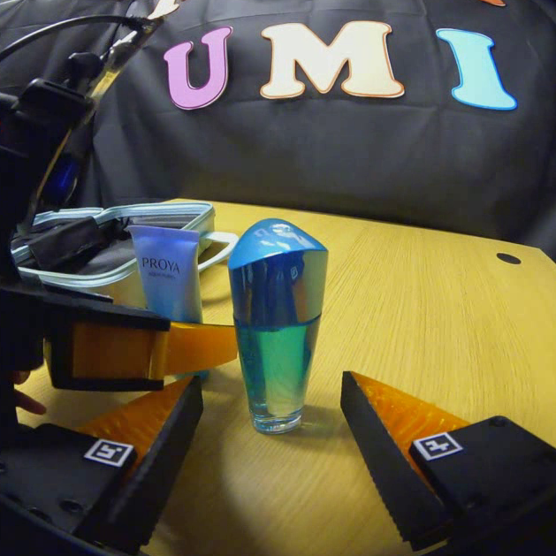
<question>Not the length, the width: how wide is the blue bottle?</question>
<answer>0.035 metres</answer>
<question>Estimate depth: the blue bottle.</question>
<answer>0.099 metres</answer>
